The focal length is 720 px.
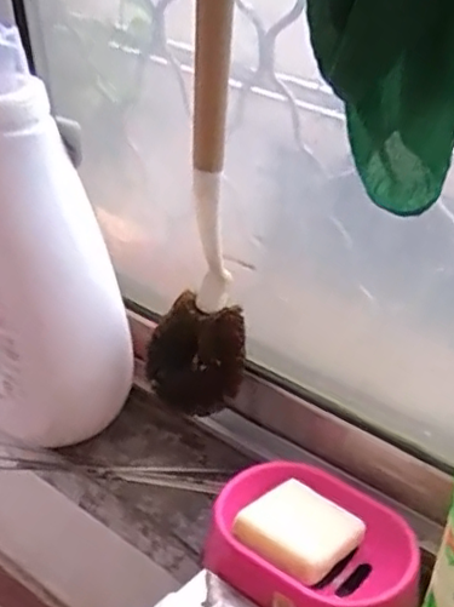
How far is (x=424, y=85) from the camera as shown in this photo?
331 millimetres

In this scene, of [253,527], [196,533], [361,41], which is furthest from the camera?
[196,533]

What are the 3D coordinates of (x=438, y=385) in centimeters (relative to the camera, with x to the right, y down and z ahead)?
(20.7, 8.0, 67.6)

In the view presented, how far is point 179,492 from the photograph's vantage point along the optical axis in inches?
23.60

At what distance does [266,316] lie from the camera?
2.618ft

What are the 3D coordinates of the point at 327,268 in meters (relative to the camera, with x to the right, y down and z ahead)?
(0.102, -0.034, 0.726)

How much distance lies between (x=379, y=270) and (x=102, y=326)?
10.39 inches

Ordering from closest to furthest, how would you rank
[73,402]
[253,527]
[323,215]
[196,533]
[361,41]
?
1. [361,41]
2. [253,527]
3. [196,533]
4. [73,402]
5. [323,215]

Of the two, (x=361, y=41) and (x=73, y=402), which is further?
(x=73, y=402)

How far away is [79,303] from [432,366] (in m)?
0.330

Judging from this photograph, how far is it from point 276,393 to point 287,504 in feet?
0.337

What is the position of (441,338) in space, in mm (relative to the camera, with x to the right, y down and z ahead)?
(201, 33, 654)

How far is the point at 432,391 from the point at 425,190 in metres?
0.357

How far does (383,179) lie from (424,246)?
0.871ft

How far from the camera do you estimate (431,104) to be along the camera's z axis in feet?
1.105

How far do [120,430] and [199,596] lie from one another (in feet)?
0.740

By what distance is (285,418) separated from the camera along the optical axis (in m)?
0.581

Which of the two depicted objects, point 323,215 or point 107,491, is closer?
point 107,491

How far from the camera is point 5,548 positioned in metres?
1.207

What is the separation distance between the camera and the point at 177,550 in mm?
564

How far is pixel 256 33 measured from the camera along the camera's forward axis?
2.202 ft

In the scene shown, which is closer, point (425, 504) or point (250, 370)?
point (425, 504)

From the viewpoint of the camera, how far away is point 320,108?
2.094 feet
